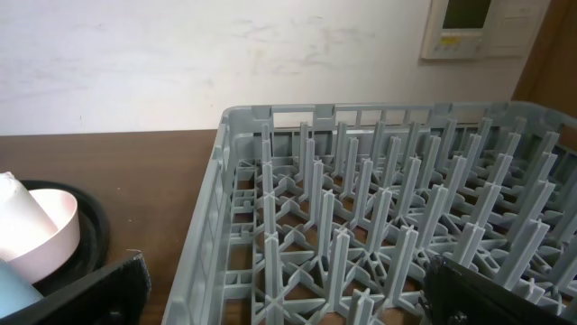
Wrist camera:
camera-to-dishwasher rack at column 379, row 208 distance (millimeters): 272
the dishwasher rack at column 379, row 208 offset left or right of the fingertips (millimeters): right by 86
